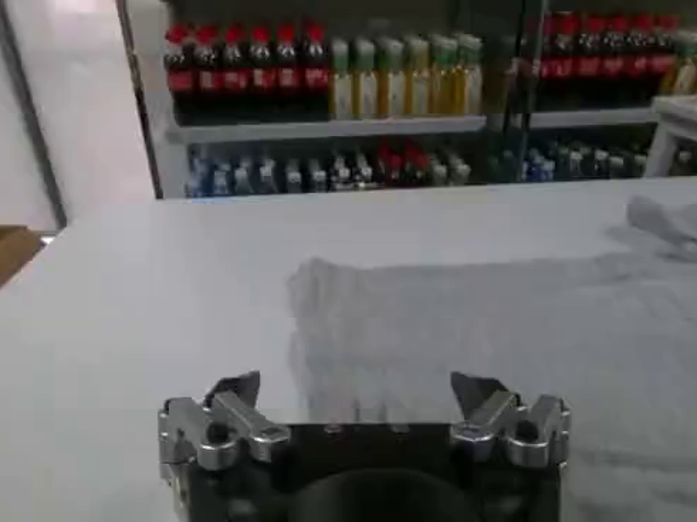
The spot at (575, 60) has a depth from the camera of 132.9 cm.
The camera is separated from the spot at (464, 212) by 55.7 cm.
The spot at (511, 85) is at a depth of 121.4 cm.
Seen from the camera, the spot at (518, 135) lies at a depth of 126.5 cm.
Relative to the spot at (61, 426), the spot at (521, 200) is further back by 31.8 cm.
